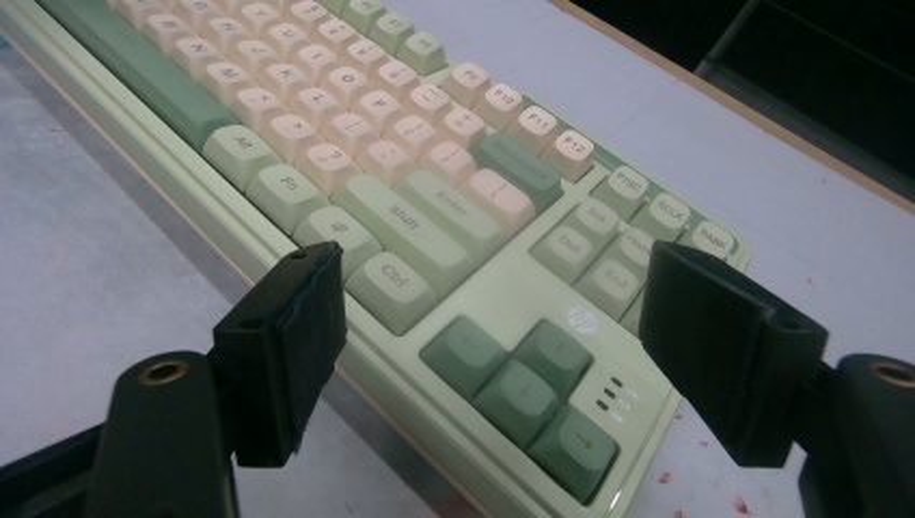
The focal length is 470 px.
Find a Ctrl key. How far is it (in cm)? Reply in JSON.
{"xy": [385, 285], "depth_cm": 13.4}
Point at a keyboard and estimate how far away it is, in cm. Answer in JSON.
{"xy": [294, 113], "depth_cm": 17.7}
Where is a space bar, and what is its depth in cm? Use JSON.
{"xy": [182, 102], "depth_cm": 15.9}
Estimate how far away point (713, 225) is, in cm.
18.1
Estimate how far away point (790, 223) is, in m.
0.286
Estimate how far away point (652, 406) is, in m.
0.138
